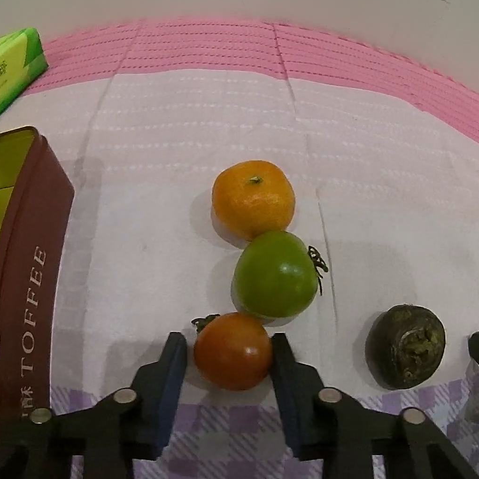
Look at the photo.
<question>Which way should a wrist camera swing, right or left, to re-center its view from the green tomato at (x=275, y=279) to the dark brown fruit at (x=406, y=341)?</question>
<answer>Right.</answer>
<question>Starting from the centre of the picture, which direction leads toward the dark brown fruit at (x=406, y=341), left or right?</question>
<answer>Right.</answer>
